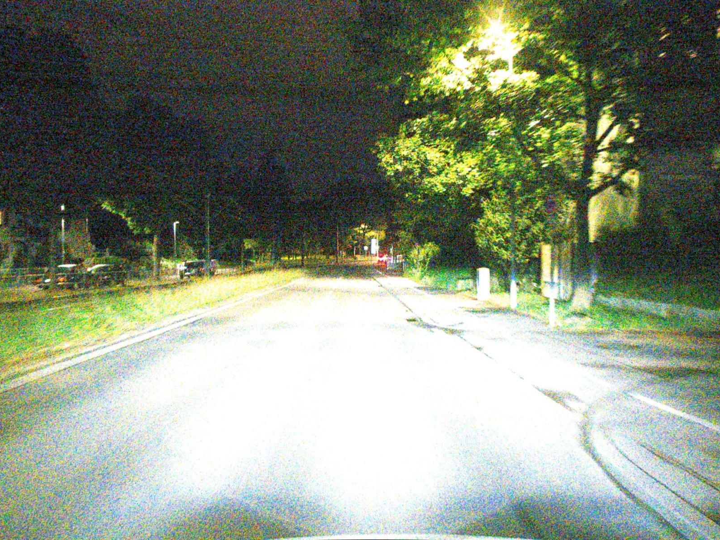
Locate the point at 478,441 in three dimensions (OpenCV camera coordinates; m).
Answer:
(1.00, 1.38, 6.13)

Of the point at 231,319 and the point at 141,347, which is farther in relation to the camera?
the point at 231,319

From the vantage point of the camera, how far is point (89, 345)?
1218 centimetres

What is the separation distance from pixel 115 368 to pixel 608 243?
15.7 m

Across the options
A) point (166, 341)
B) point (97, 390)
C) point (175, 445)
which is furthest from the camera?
point (166, 341)

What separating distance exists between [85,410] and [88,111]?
31147 millimetres

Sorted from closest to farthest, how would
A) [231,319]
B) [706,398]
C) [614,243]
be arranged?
[706,398] → [231,319] → [614,243]

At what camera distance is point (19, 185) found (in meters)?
35.2

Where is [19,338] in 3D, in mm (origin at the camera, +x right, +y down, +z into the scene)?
(-5072, 965, 10924)

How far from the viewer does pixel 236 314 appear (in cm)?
2037

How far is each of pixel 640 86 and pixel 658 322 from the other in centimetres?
498

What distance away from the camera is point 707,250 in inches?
641

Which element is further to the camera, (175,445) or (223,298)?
(223,298)

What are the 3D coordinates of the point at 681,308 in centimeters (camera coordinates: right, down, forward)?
(782, 89, 1758)

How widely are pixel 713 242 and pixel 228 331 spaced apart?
35.9ft

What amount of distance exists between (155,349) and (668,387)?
815 cm

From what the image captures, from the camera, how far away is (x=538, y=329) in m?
16.2

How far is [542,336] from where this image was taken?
14843mm

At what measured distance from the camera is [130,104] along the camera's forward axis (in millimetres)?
55918

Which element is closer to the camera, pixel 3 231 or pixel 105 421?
pixel 105 421

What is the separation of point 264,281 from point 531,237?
18002mm

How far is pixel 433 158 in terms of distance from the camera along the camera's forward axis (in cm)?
2739

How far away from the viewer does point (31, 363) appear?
9.88 m
